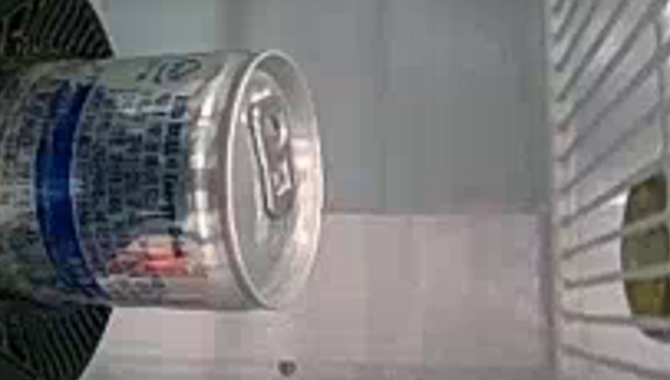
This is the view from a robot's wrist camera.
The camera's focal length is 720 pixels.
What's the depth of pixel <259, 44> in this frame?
439 mm
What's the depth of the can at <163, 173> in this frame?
129 mm
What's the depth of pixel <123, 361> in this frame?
410 mm
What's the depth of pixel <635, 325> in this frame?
251 mm
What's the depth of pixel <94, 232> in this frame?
135 mm
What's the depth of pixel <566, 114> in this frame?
379 mm
